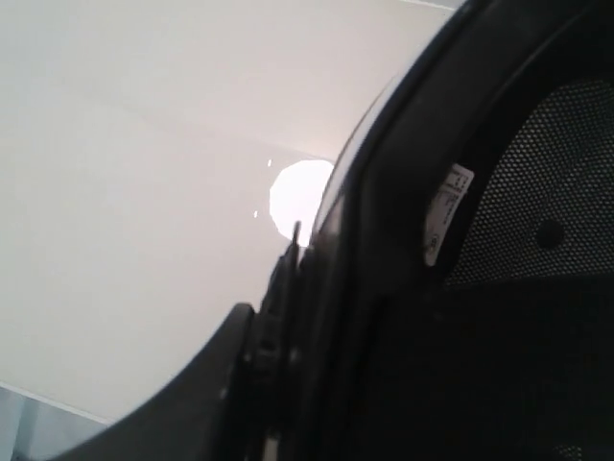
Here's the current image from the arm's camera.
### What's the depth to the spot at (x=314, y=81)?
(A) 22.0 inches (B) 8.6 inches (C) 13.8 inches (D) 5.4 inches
(A) 22.0 inches

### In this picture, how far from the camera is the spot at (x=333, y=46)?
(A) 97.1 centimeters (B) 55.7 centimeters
(B) 55.7 centimeters

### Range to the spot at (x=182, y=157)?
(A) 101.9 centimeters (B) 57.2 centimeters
(B) 57.2 centimeters

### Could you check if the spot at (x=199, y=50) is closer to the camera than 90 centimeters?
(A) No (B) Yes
(B) Yes

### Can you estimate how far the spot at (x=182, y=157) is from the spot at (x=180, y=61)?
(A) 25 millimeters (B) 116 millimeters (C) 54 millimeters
(B) 116 millimeters

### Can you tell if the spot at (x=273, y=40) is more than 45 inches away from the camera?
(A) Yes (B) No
(B) No

